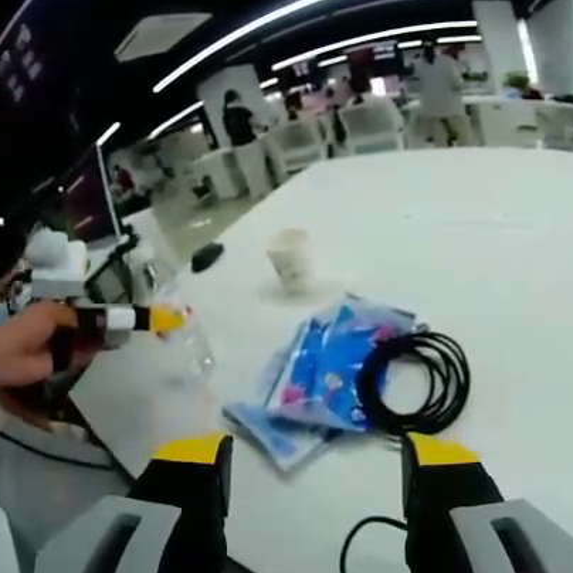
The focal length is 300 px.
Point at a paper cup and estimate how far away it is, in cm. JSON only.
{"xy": [287, 251], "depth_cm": 40.9}
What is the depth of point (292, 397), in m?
0.28
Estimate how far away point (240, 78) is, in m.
3.95
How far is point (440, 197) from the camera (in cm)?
59.0
